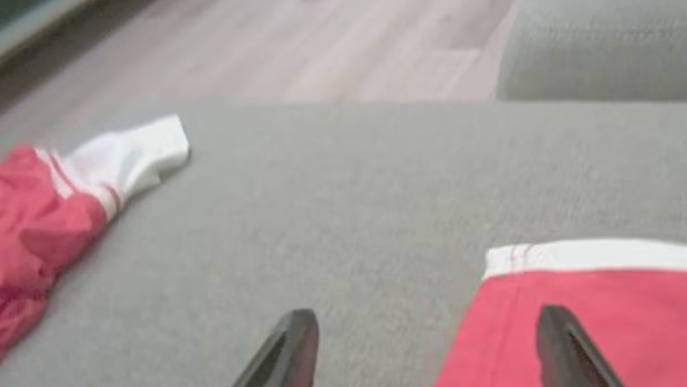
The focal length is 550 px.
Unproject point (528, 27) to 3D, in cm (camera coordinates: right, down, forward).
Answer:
(17.1, -15.3, 51.7)

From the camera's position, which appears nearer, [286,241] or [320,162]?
[286,241]

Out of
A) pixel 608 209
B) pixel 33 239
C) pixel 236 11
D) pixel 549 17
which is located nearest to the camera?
pixel 608 209

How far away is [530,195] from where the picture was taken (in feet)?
0.847

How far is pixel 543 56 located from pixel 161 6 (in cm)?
210.0

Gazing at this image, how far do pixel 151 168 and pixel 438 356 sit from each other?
0.268 m

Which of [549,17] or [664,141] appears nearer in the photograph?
[664,141]

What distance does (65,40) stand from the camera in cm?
235.2

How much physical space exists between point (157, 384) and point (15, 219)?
20.3 cm

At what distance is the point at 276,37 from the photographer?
1.706 m

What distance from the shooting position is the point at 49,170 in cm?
44.3

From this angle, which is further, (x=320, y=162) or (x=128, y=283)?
(x=320, y=162)

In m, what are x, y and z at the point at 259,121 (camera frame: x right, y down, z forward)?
(-0.061, -0.052, 0.434)

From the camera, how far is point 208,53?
1.776 m

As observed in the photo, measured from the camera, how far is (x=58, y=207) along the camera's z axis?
366 mm

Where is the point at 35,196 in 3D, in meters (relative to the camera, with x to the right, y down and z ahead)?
(-0.212, 0.004, 0.413)

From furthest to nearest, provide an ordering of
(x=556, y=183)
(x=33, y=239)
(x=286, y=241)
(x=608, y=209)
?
(x=33, y=239)
(x=286, y=241)
(x=556, y=183)
(x=608, y=209)

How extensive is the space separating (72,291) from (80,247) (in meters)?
0.030

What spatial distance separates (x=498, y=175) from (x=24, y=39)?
208.1cm

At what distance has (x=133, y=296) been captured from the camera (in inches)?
11.93

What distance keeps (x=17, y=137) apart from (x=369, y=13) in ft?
3.528

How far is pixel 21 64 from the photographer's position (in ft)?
7.589

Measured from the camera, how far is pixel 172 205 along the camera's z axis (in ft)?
1.210
